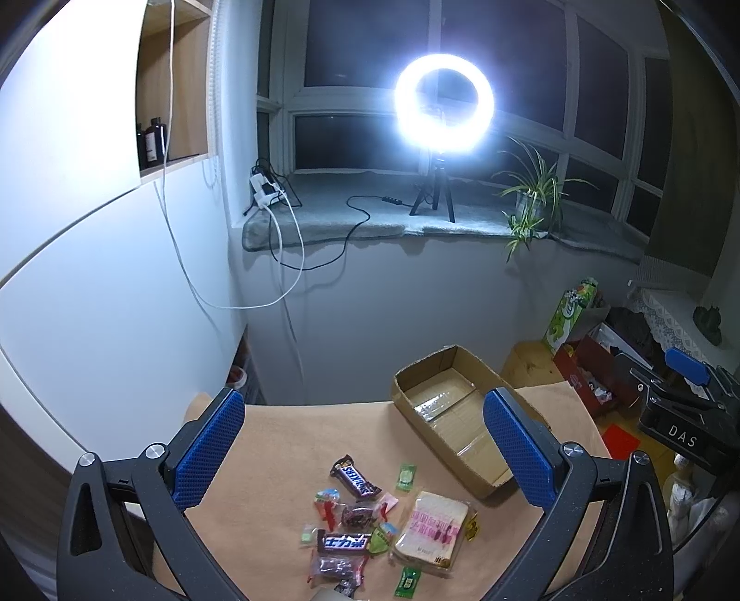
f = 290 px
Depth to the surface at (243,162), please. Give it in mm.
About 698 mm.
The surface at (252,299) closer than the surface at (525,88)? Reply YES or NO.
YES.
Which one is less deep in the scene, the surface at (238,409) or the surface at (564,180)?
The surface at (238,409).
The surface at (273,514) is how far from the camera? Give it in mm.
About 313 mm.
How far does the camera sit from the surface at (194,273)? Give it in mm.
About 502 mm.
